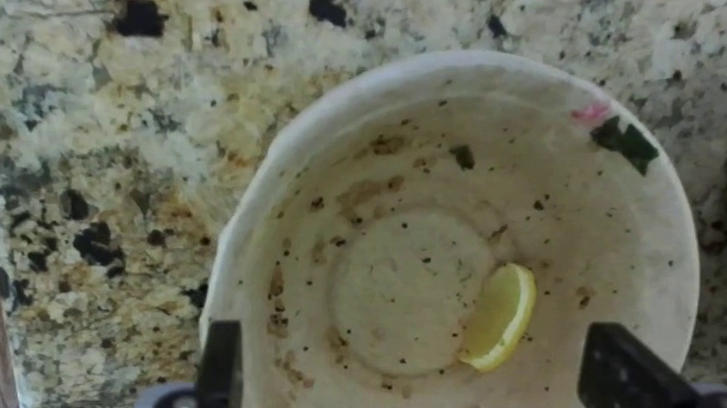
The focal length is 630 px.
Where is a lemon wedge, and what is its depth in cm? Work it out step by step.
Pixel: (497, 321)
Endpoints: (476, 368), (523, 266)
Size in pixels = √((523 − 476)² + (368 − 266)²) = 112 px
Real size ≈ 5.3 cm
Distance = focal length × real size / size in pixels = 630 × 5.3 / 112 = 29.8 cm
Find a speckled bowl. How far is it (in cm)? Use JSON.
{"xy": [467, 163], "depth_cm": 28.6}
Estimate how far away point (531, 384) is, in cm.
30.9
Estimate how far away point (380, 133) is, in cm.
25.4
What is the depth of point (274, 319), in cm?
27.9
